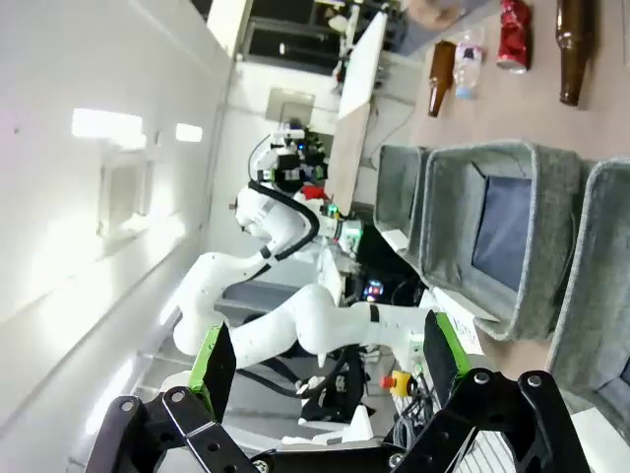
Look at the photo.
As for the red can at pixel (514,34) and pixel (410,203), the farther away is pixel (410,203).
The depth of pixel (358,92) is 2.09 meters.
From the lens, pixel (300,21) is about 4.63 meters away.
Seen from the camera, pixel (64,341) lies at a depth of 2.09 meters.
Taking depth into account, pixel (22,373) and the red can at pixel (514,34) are 2.64 meters apart.
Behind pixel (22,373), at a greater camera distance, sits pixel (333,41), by 3.23 meters.
